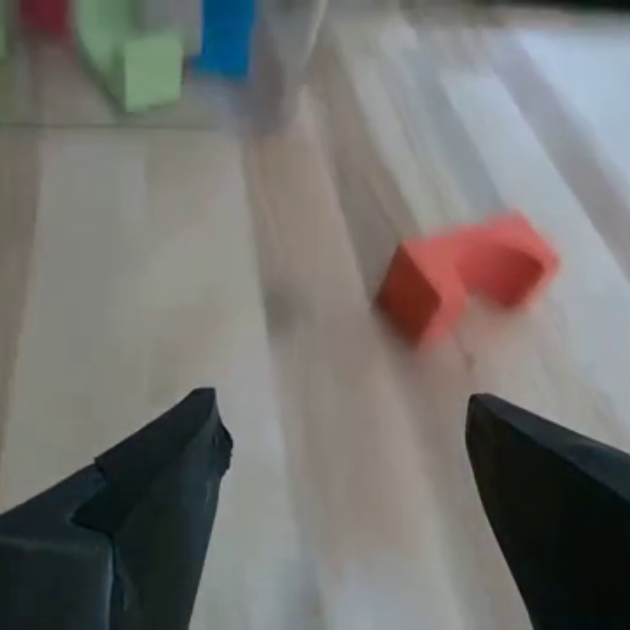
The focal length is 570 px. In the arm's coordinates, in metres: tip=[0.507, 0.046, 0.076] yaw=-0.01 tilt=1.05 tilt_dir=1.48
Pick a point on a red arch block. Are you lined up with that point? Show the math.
Red arch block: at (492, 261)
Spot straight below the gripper: (298, 539)
Offset right in the picture ≈ 0.077 m
Offset up in the picture ≈ 0.109 m
Picture right, in the arm's axes = (cos(yaw), sin(yaw)) = (cos(-0.01), sin(-0.01)) = (1.000, -0.010)
Picture up, in the arm's axes = (-sin(yaw), cos(yaw)) = (0.010, 1.000)
Move = offset right × picture right + offset up × picture up = 0.077 × (1.000, -0.010) + 0.109 × (0.010, 1.000) = (0.078, 0.108) m
New position = tip + move = (0.507, 0.046) + (0.078, 0.108) = (0.585, 0.154) m
Distance to move = √(0.078² + 0.108²) = 0.133 m
Lined up (within 0.02 m)? 0.133 ≥ 0.02, so no
